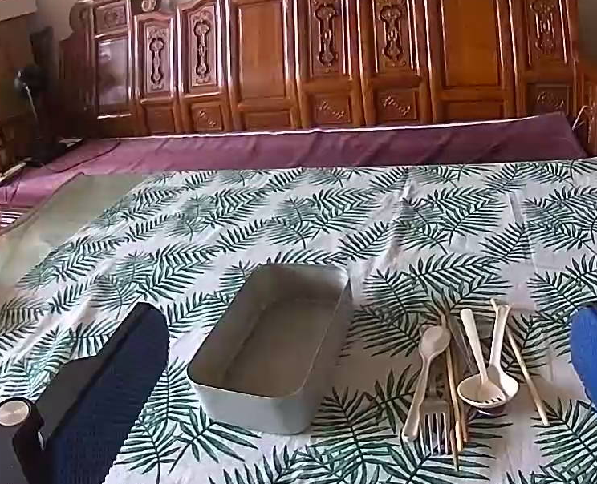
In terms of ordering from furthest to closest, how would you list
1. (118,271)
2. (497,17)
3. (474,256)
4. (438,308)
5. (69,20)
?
(69,20) → (497,17) → (118,271) → (474,256) → (438,308)

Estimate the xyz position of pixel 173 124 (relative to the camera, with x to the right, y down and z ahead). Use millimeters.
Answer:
(-488, -437, 1828)

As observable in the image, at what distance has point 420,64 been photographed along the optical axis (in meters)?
1.430

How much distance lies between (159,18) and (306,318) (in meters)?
1.587

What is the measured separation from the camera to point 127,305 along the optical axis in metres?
0.672

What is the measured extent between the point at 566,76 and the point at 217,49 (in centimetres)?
119.5

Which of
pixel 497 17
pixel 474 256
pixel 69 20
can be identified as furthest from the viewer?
pixel 69 20

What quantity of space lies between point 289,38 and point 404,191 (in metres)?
0.967

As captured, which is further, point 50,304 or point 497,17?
point 497,17

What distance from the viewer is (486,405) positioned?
1.300ft

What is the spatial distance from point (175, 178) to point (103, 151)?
875mm

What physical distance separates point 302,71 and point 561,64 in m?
0.840

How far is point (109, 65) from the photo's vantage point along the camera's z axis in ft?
6.184

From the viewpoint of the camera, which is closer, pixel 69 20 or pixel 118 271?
pixel 118 271

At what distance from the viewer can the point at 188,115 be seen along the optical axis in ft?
5.880

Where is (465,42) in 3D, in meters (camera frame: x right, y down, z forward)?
(0.501, -0.604, 1.358)

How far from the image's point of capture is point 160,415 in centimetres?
48.3

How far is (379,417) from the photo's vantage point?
440 millimetres

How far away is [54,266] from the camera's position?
80.3 centimetres

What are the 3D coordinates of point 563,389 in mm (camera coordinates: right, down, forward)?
(244, 149, 409)

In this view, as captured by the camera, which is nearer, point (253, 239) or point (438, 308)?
point (438, 308)

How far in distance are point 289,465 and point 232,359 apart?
16.0cm

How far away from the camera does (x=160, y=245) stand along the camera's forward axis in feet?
2.674
